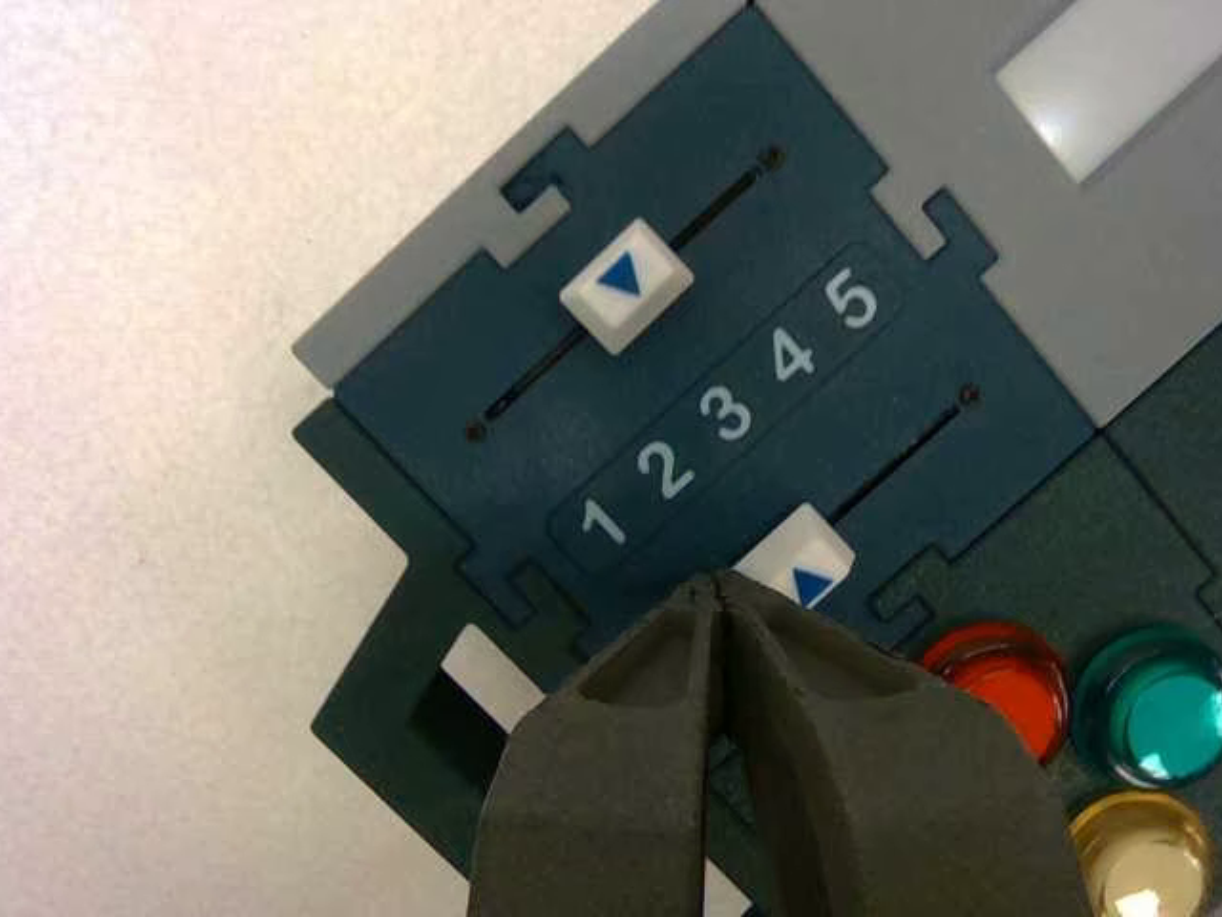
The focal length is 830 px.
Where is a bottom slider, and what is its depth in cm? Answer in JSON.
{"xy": [800, 562], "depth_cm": 14.2}
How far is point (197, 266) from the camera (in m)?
0.226
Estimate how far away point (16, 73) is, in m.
0.218
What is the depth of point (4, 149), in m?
0.221
